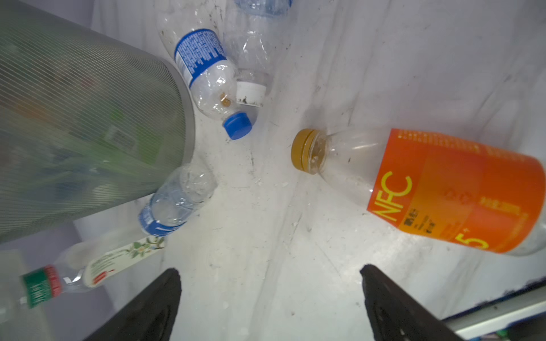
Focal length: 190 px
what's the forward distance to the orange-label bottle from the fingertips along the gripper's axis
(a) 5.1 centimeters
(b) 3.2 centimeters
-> (b)
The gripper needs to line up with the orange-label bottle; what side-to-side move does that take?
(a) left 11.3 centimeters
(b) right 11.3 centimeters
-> (b)
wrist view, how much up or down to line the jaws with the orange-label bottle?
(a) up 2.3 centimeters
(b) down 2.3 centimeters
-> (a)
